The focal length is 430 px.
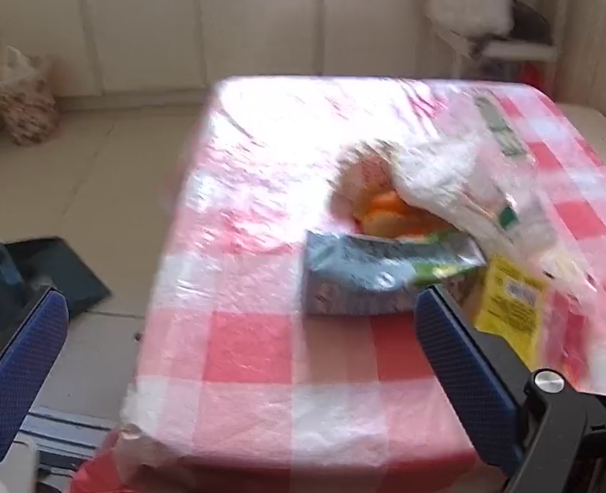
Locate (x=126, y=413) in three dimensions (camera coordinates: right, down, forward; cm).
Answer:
(-10.2, 10.7, 23.6)

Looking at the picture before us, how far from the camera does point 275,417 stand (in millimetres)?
245

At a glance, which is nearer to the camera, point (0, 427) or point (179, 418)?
point (0, 427)

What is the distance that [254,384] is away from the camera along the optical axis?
261 millimetres

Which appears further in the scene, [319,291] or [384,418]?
[319,291]

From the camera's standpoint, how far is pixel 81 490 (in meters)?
0.242

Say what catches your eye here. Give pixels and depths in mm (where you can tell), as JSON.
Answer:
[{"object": "grey-blue snack bag", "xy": [375, 274], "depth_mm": 279}, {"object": "red-and-white checked table", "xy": [264, 350], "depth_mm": 280}, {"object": "crumpled clear plastic bag", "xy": [445, 177]}, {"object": "small lined waste basket", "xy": [24, 104], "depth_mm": 1076}]

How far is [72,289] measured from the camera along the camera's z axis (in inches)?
31.55

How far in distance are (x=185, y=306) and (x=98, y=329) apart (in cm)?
56.8

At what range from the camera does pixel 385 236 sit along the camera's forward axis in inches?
13.66

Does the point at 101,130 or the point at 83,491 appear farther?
the point at 101,130

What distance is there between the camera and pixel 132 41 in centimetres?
115.8

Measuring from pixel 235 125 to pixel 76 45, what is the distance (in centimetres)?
104.3

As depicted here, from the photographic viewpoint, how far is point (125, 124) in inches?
50.49

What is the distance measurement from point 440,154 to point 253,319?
20.1cm

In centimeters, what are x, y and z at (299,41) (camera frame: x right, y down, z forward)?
(0.2, -61.3, 120.5)

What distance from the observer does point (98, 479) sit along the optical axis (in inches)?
9.52

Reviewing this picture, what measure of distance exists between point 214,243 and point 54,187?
0.937 meters
